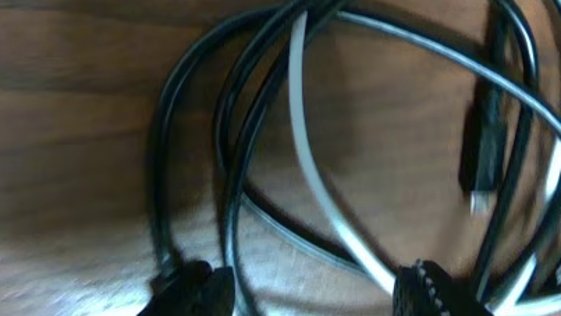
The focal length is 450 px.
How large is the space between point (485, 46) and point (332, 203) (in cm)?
6.3

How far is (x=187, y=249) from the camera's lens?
118mm

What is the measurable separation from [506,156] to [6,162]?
0.13 metres

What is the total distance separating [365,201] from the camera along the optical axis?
12.5 centimetres

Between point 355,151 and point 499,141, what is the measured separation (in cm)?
4.4

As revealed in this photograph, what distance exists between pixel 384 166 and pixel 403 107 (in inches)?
0.67

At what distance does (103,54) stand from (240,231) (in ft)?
0.18

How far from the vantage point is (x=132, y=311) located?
0.12m

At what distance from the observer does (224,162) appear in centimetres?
11.5

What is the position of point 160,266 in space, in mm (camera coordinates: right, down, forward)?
(-29, 27, 117)

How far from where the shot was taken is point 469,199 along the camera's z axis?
13.2 cm

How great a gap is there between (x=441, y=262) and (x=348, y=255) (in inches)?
1.20

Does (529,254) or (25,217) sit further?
(529,254)

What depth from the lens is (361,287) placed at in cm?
13.0

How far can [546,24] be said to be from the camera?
127mm

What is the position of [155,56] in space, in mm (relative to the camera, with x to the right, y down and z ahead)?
(-29, -24, 107)

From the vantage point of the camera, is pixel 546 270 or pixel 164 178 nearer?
pixel 164 178

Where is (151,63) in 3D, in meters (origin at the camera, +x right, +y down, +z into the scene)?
(-0.030, -0.022, 0.107)

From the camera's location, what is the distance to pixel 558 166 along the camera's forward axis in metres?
0.14

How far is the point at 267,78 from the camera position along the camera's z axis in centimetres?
11.2
